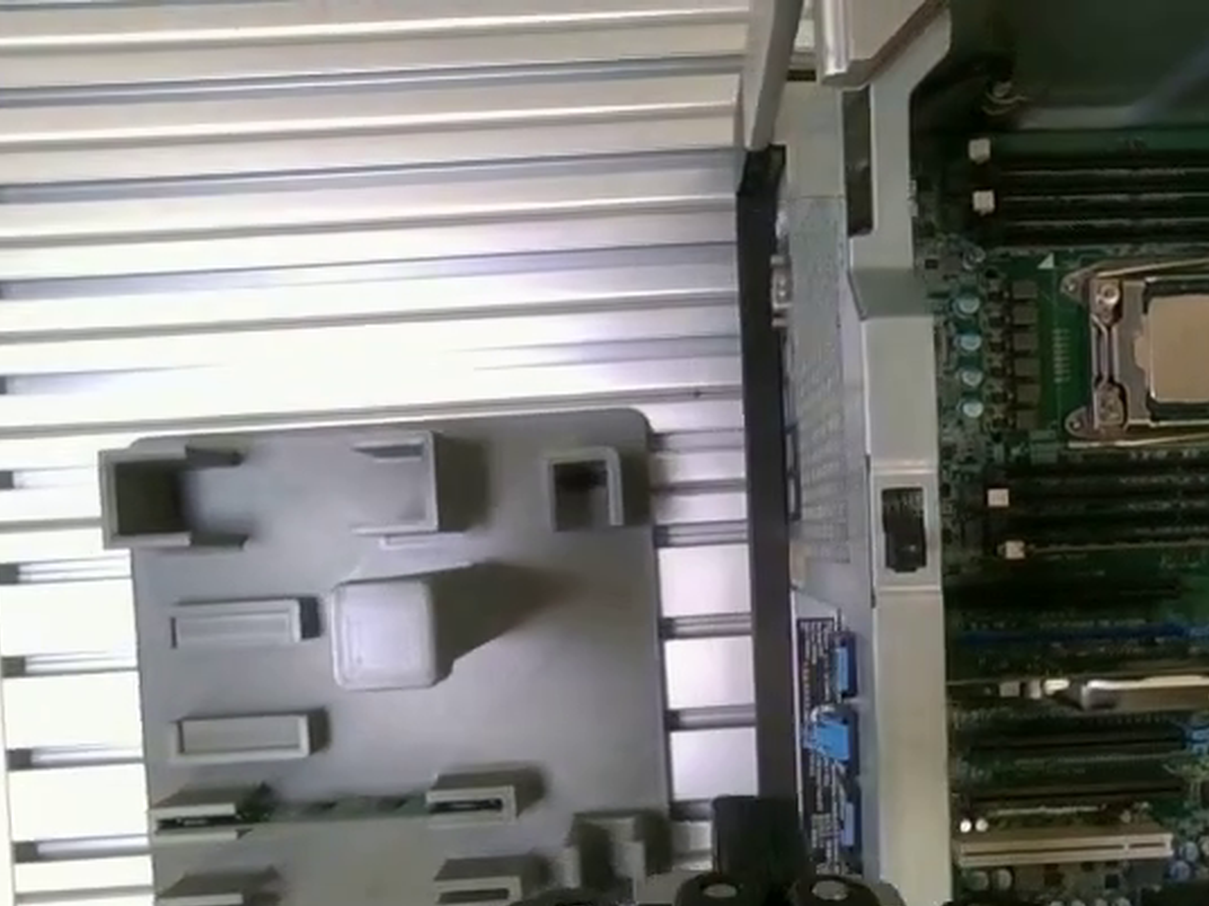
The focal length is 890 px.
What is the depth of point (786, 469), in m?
0.358
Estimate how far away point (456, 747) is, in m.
0.370
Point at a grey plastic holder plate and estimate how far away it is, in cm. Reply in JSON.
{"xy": [301, 787], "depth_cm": 36.9}
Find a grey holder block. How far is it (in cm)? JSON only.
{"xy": [145, 483], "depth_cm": 34.8}
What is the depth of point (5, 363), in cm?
37.5
